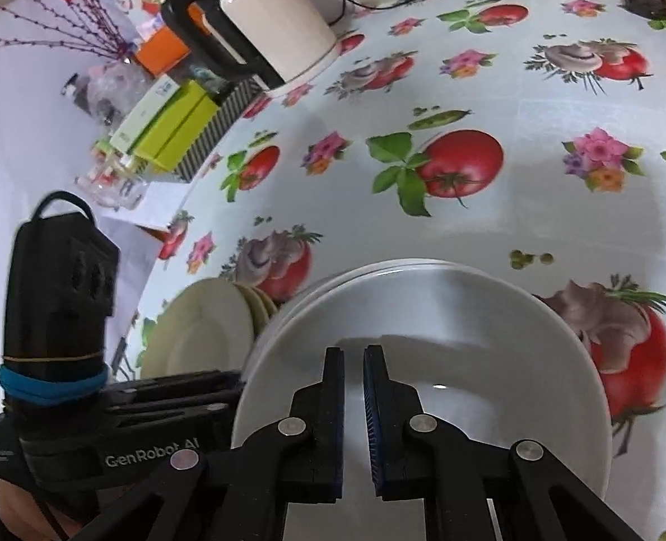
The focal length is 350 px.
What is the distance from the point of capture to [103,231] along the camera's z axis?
3.221ft

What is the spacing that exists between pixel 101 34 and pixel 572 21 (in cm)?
102.4

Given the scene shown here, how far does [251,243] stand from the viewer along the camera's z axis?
327 mm

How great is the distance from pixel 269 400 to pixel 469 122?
24.2cm

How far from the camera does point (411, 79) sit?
30.8 cm

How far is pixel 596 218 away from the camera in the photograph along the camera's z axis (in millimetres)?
154

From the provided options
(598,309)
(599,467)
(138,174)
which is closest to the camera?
(599,467)

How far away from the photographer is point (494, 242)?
0.615 feet

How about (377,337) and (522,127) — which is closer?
(377,337)

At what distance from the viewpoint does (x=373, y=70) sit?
35.9cm

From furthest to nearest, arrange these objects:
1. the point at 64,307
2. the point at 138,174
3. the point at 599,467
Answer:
the point at 138,174 > the point at 64,307 > the point at 599,467

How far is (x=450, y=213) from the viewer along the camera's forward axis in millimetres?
215

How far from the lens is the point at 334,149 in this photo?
0.321 metres

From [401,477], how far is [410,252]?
0.557 ft

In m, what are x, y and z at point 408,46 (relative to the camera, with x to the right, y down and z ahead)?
(0.089, -0.274, 0.350)

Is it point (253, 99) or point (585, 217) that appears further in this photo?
point (253, 99)

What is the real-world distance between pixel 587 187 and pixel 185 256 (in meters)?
0.418

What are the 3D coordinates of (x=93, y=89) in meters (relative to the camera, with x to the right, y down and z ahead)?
(-0.623, -0.462, 0.638)

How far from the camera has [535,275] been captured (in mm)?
165

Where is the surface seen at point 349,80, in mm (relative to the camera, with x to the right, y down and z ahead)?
(19, -231, 374)

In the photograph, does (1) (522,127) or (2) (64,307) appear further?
(1) (522,127)

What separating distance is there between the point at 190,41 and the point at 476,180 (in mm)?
372

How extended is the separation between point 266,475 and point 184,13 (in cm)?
46.4
